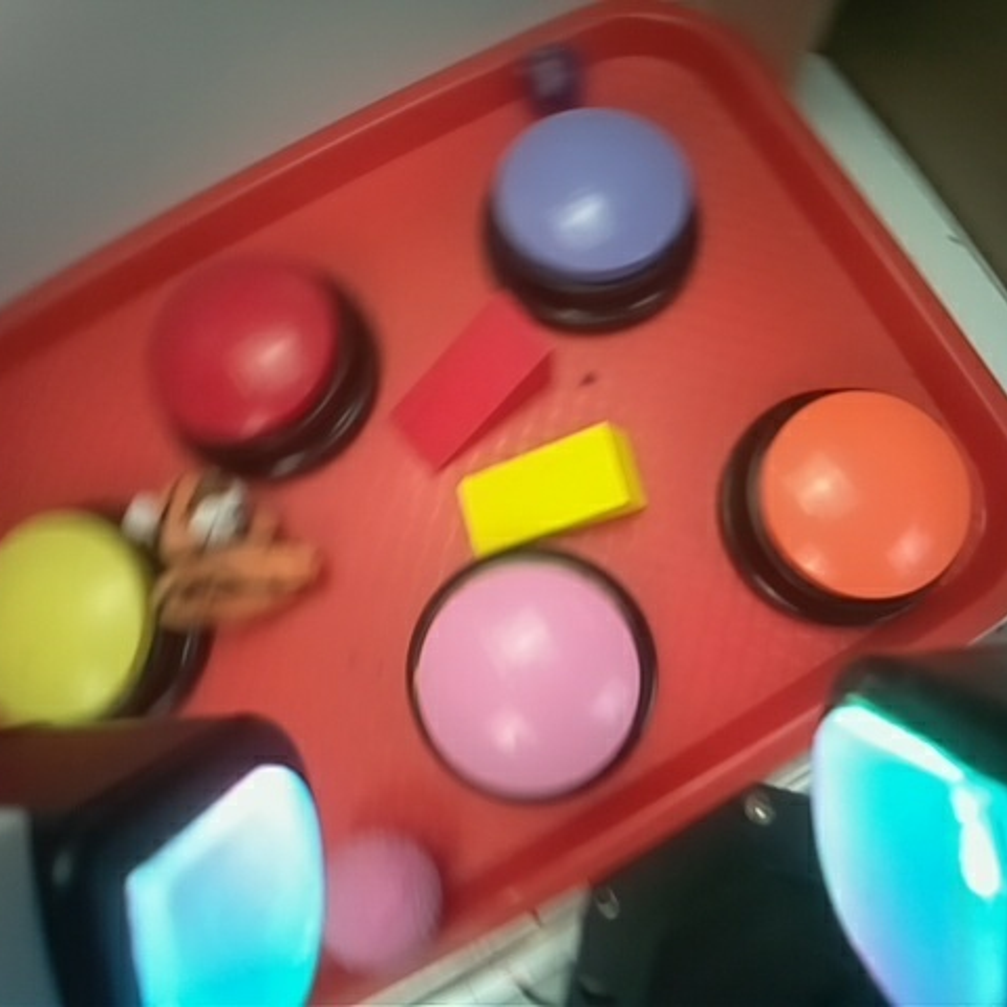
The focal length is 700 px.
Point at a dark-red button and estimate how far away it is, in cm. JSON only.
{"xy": [244, 357], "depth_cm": 24.1}
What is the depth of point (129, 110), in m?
0.240
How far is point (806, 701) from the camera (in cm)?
24.0
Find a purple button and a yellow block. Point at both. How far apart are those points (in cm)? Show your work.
Purple button: pixel (594, 194), depth ≈ 24.7 cm
Yellow block: pixel (580, 481), depth ≈ 24.6 cm
Gap across the image ≈ 10.4 cm
Depth gap = 24.7 - 24.6 = 0.1 cm
Total distance = √(gap across the image² + depth gap²) = √(10.4² + 0.1²) = 10.4 cm
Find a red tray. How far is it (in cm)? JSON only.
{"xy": [800, 303], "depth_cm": 28.0}
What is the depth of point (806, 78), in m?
0.308
